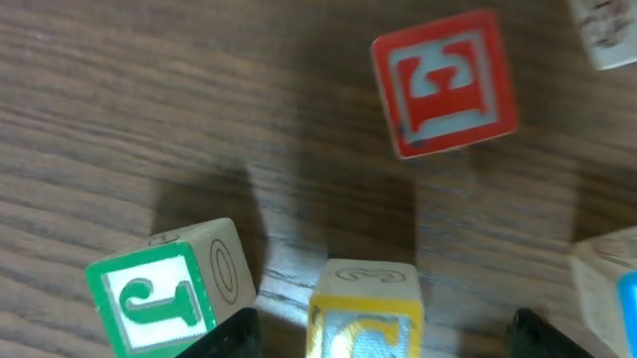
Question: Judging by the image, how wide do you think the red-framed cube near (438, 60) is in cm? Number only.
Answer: 3

